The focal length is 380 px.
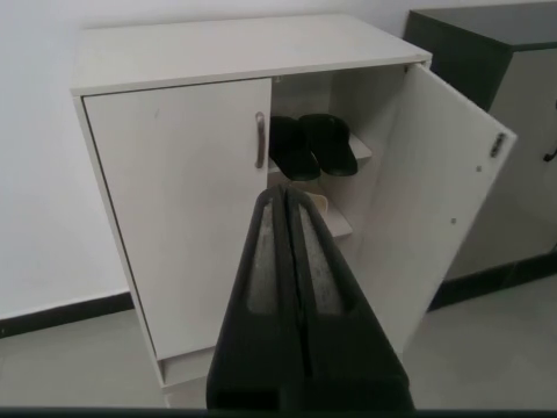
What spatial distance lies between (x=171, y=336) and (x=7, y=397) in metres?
0.46

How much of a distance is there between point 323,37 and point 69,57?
1.359 feet

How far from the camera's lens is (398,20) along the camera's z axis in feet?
2.58

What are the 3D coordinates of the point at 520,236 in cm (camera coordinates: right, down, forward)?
(61.3, 7.0, 101.1)

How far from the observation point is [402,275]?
0.72 meters

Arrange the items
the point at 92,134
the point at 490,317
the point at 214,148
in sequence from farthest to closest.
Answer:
the point at 490,317 > the point at 214,148 > the point at 92,134

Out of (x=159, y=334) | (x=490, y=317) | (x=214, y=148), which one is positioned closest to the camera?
(x=214, y=148)

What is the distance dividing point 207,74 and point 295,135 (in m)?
0.30

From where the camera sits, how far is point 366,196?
30.20 inches

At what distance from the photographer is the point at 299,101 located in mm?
819

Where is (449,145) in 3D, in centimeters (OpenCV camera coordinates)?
(23.5, -8.7, 54.4)

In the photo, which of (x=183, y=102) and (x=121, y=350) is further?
(x=121, y=350)

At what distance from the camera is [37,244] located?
79.9 centimetres

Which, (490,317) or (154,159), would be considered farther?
(490,317)

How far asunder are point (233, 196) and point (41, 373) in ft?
2.34

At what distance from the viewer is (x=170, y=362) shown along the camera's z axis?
89.1 centimetres

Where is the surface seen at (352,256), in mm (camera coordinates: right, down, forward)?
(161, 105, 861)

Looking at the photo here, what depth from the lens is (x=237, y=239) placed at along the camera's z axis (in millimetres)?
640

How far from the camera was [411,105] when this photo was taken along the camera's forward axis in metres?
0.60

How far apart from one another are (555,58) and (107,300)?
106.2 centimetres

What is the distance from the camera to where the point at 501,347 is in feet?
3.42

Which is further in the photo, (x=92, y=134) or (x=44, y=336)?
(x=44, y=336)

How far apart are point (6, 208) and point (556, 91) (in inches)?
41.31
